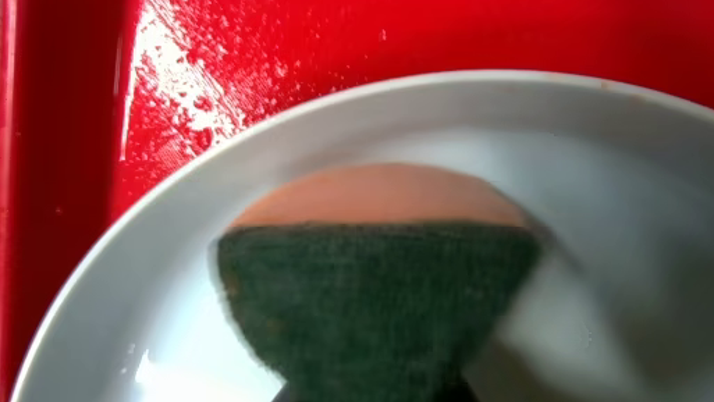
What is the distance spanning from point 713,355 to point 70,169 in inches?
5.40

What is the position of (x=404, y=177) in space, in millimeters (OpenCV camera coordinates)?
(9, -4, 86)

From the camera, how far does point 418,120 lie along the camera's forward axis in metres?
0.085

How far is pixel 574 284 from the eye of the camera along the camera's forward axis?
0.088 m

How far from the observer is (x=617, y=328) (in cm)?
8.8

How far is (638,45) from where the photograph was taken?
8.6 cm

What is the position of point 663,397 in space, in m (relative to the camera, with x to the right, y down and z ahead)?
(0.063, 0.041, 0.089)

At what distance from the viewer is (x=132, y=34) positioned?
0.099 metres

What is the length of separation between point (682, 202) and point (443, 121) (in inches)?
1.91

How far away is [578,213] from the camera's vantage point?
0.086 meters

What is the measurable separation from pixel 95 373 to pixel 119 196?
38 mm

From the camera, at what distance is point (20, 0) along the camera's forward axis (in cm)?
8.4

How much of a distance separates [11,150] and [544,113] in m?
0.100

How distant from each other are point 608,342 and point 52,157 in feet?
0.389

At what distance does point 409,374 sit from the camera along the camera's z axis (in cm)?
6.7

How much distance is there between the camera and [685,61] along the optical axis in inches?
3.38

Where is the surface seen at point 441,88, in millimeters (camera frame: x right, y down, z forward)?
(15, -20, 81)
